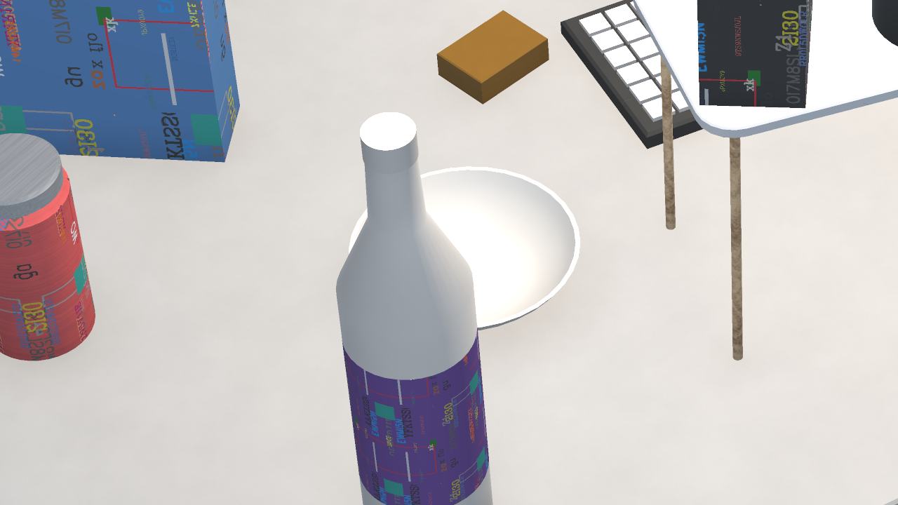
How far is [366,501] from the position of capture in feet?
6.655

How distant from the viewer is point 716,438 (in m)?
2.083

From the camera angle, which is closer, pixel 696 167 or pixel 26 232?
pixel 26 232

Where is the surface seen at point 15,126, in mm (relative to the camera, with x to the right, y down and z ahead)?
(-284, -82, 2288)

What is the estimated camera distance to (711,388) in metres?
2.112

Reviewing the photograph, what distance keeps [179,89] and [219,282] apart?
0.132m

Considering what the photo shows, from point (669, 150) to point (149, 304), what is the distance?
13.37 inches

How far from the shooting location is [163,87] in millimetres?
2244

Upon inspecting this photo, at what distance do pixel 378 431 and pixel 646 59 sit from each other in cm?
44.6

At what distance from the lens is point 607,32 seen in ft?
7.631

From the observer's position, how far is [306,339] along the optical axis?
2164mm

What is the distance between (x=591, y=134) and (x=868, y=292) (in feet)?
0.752

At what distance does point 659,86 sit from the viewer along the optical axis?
7.509 feet

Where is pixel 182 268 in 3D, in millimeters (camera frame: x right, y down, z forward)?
(-169, 10, 2217)

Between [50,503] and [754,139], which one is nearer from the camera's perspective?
[50,503]

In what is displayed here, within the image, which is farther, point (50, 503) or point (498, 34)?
point (498, 34)

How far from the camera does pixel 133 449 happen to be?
2107 mm
